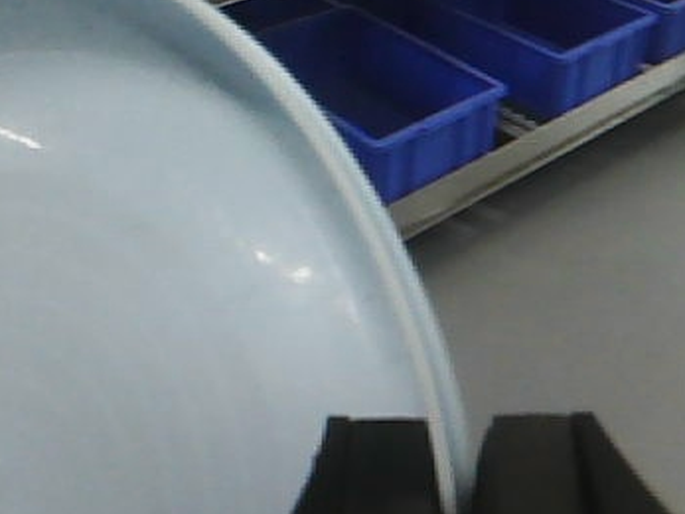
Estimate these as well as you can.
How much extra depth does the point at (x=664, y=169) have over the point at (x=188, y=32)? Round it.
The depth offset of the point at (x=664, y=169) relative to the point at (x=188, y=32) is 220 centimeters.

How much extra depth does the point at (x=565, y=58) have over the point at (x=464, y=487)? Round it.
The depth offset of the point at (x=565, y=58) relative to the point at (x=464, y=487) is 201 centimeters.

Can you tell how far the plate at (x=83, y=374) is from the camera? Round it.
In camera coordinates, the plate at (x=83, y=374) has a depth of 18 centimeters.

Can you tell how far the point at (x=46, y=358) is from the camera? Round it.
Measured from the camera, the point at (x=46, y=358) is 18 centimeters away.

